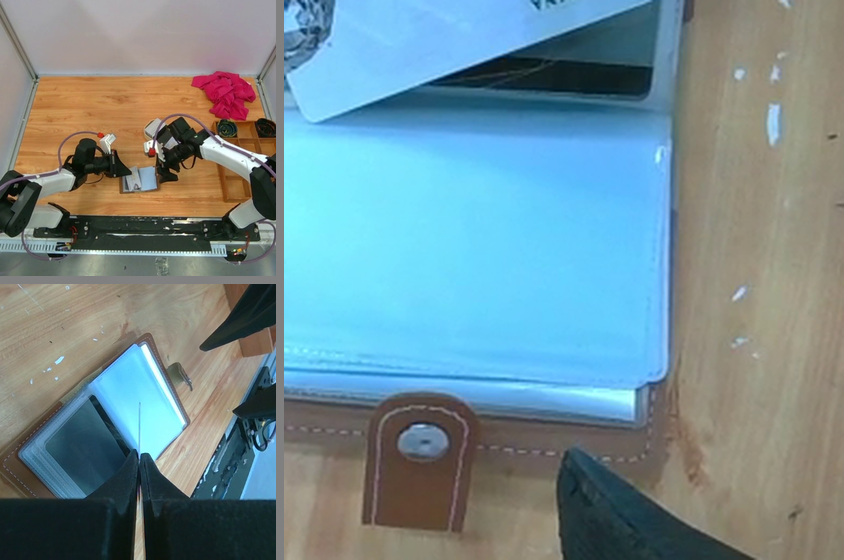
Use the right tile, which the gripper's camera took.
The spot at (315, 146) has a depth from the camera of 20 cm.
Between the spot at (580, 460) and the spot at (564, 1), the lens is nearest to the spot at (580, 460).
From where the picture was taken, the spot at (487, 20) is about 17 cm away.
